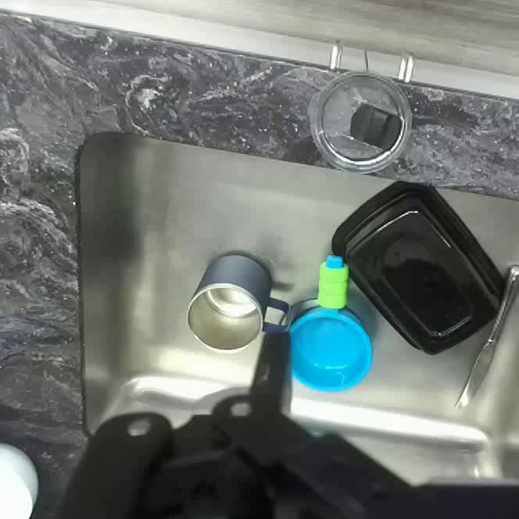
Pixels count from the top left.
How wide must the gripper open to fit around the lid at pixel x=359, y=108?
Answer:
approximately 0.087 metres
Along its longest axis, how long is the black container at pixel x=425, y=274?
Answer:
approximately 0.215 metres
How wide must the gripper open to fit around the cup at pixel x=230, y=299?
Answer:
approximately 0.110 metres
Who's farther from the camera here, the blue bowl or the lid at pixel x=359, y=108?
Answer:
the blue bowl
